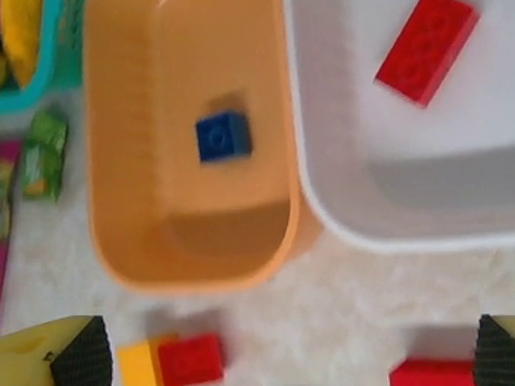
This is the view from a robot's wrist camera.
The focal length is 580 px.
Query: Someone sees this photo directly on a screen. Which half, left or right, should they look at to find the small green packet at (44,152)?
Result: left
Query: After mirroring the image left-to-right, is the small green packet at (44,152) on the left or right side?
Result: right
